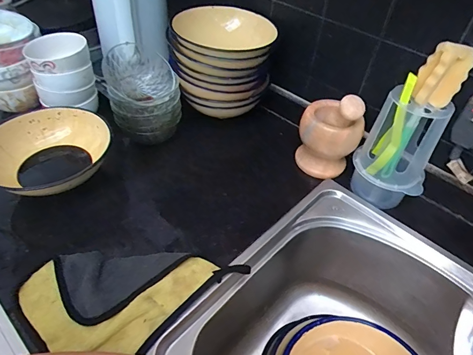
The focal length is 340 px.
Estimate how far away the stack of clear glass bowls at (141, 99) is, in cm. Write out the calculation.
Edges: (134, 42), (134, 140)
Real size ≈ 17.8 cm
Size in the image = 140 - 42 = 98 px
Distance = focal length * real size / size in the image = 340 * 17.8 / 98 = 61.8 cm
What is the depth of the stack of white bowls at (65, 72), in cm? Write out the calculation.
Edges: (60, 32), (60, 106)
Real size ≈ 13.8 cm
Size in the image = 106 - 32 = 74 px
Distance = focal length * real size / size in the image = 340 * 13.8 / 74 = 63.4 cm
